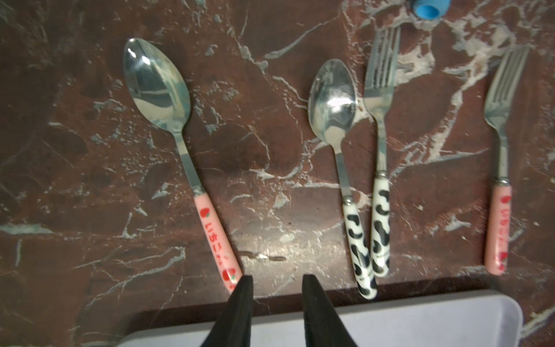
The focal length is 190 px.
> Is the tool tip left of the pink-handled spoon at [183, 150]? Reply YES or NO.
NO
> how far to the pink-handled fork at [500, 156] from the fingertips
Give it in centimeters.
21.0
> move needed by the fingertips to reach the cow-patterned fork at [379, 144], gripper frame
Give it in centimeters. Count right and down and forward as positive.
(8.1, -3.8, 8.3)
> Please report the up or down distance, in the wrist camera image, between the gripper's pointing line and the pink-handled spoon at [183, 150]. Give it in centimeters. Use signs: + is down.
-3.8
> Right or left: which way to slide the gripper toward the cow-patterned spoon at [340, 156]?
right
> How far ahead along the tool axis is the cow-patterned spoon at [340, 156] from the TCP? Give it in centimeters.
8.0
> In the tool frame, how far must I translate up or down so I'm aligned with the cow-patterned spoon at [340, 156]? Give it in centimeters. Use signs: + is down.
-2.9
